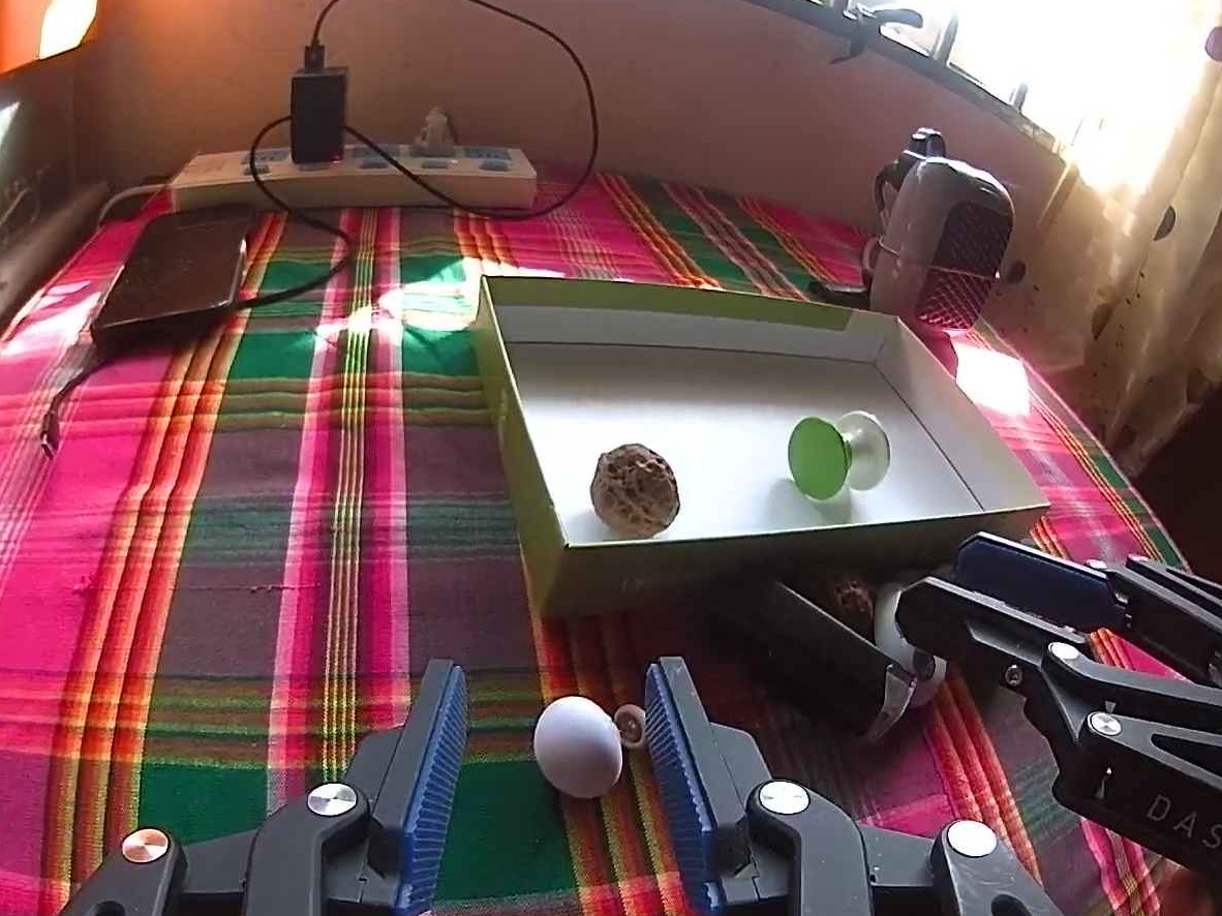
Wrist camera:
[request] which one is more distant the box located at column 554, row 526 or the small white knob located at column 577, row 745
[reply] The box is the more distant one.
[request] which one is more distant the phone located at column 177, row 278 or the plaid cloth located at column 141, row 599
[reply] The phone is the more distant one.
[request] To grasp the small white knob located at column 577, row 745, what opening width is needed? In m, please.
[reply] Best guess: 0.022 metres.
